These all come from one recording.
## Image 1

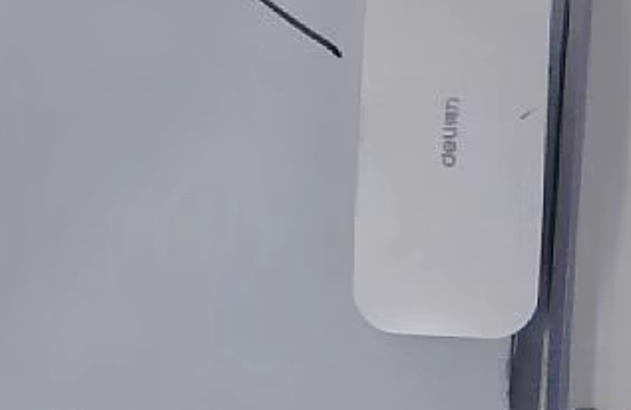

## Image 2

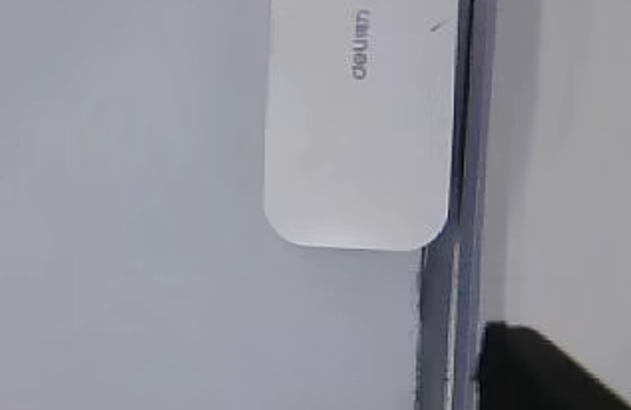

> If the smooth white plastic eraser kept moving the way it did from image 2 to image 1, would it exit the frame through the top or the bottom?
the bottom
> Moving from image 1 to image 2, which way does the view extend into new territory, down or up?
down
